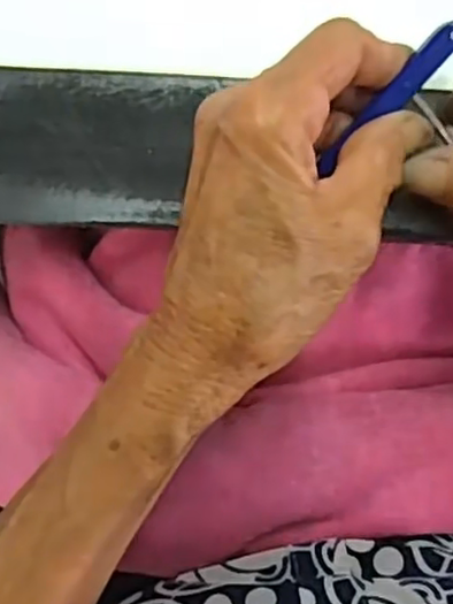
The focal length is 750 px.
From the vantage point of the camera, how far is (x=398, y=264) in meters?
0.335

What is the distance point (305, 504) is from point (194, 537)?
0.151ft

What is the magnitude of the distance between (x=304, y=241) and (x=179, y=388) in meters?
0.053

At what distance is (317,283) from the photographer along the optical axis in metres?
0.204

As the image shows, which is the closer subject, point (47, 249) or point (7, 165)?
point (7, 165)

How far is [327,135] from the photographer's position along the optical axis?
24.1 cm

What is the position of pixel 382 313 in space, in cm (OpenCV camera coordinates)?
(7.3, 0.5, 35.2)

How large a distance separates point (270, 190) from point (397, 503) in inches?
6.64

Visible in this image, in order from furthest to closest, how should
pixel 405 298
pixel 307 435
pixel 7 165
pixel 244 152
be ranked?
pixel 405 298
pixel 307 435
pixel 7 165
pixel 244 152

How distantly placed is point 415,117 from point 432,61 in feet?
0.058

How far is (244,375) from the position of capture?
20.9 cm

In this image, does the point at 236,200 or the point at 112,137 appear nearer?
the point at 236,200

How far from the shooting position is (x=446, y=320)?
1.169 feet

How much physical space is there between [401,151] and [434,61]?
2.9 cm

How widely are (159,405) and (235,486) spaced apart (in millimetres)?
102

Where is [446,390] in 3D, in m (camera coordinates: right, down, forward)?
(0.096, 0.038, 0.331)

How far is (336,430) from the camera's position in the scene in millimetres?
308

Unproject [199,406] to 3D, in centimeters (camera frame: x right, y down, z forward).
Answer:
(-0.7, 2.8, 20.9)

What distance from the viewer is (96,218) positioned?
257mm

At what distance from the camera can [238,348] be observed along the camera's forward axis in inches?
8.01

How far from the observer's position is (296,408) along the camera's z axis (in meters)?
0.311

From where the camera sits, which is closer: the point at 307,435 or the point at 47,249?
the point at 307,435

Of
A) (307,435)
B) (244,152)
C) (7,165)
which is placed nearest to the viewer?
(244,152)
